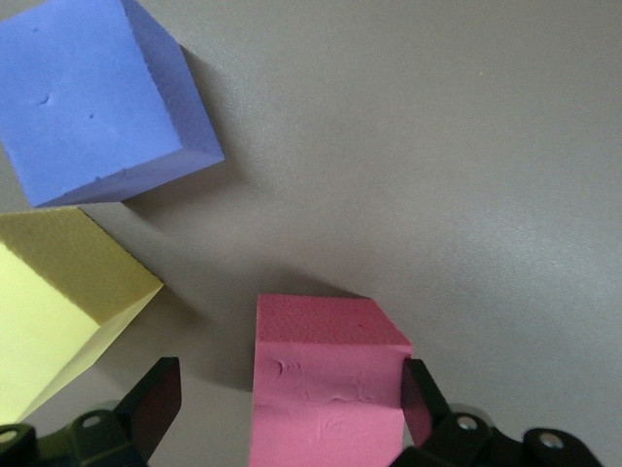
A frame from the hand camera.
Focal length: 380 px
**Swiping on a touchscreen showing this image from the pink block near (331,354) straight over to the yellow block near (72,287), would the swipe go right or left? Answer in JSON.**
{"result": "left"}

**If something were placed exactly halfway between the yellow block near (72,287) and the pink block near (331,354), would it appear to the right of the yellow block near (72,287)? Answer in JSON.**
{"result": "yes"}

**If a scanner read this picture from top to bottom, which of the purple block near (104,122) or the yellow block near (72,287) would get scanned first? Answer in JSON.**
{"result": "the purple block"}

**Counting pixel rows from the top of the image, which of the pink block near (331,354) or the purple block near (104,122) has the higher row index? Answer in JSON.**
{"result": "the pink block"}

